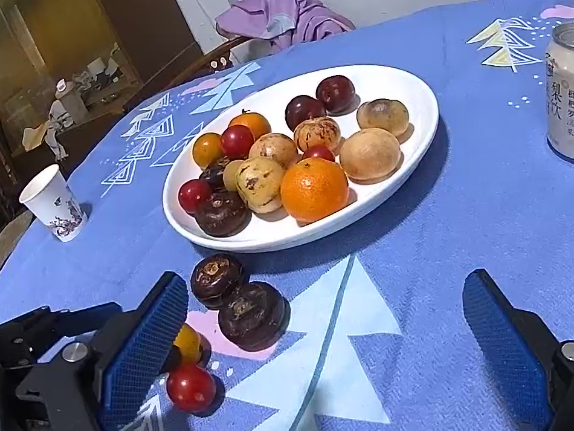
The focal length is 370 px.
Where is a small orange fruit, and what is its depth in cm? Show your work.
Location: (316, 184)
Edge pixels: (282, 204), (344, 173)
Apparent size = √((344 − 282)² + (204 − 173)²) = 69 px
Physical size ≈ 4.7 cm
Distance = focal length × physical size ÷ apparent size = 370 × 4.7 ÷ 69 = 25.2 cm
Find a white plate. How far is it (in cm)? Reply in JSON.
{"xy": [373, 81], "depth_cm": 37.9}
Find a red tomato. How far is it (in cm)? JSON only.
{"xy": [191, 389], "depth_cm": 17.2}
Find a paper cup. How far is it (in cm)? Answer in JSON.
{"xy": [47, 195], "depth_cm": 36.0}
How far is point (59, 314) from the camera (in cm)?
21.3
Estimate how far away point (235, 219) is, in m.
0.279
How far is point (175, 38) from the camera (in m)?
1.369
